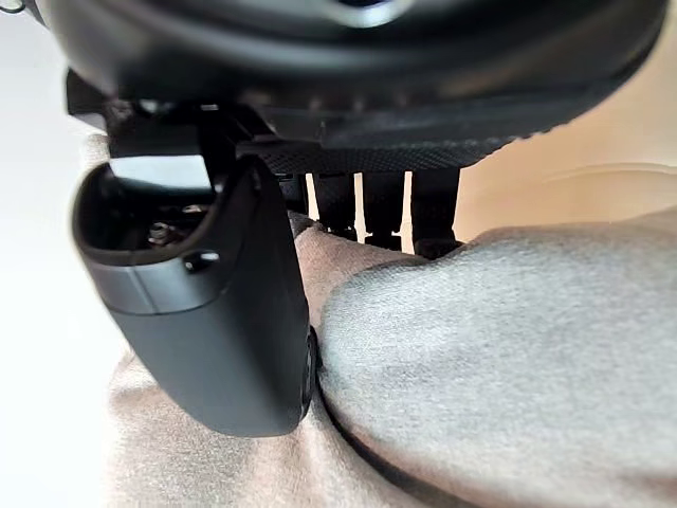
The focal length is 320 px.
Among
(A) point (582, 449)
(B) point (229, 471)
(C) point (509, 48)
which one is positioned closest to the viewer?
(C) point (509, 48)

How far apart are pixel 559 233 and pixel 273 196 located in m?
0.065

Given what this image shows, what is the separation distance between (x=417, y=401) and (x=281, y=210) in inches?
2.17

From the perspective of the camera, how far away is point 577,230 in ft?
0.245

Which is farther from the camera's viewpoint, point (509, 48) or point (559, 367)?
point (559, 367)

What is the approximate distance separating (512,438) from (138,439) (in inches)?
4.11

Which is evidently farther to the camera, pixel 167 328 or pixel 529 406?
pixel 529 406

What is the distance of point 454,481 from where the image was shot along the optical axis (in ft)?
0.247

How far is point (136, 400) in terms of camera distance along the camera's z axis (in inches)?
4.03

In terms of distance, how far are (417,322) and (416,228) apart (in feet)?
0.164

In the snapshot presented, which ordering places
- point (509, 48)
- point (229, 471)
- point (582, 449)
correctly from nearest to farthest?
1. point (509, 48)
2. point (582, 449)
3. point (229, 471)

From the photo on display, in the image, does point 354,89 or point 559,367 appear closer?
point 354,89

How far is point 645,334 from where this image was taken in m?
0.064

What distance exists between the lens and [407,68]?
0.142 ft

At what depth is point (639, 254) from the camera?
0.067m

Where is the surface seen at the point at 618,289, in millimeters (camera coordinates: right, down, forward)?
(57, 6, 66)

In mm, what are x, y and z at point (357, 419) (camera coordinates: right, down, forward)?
(3, 42, 84)

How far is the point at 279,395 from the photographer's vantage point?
2.56 inches

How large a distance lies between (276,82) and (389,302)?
2.19 inches

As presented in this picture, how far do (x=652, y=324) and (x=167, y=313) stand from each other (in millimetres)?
90

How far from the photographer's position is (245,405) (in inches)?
2.46

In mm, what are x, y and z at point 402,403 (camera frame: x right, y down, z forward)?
(14, 36, 78)

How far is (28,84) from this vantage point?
55.1 cm
